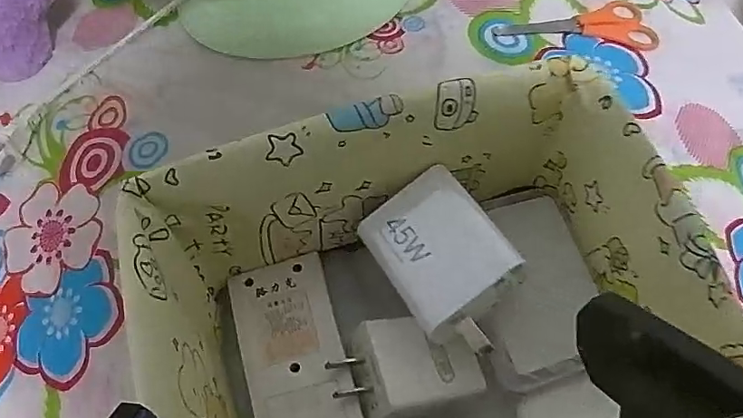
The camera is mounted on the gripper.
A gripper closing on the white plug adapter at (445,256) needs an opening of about 4 cm.
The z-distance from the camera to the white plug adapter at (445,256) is 21 cm.
